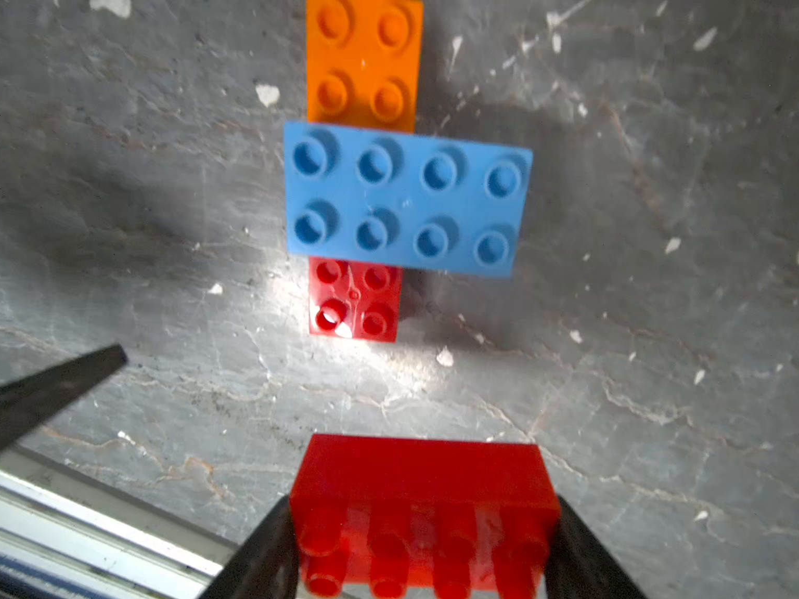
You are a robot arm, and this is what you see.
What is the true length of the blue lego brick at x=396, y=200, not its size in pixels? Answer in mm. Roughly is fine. around 63 millimeters
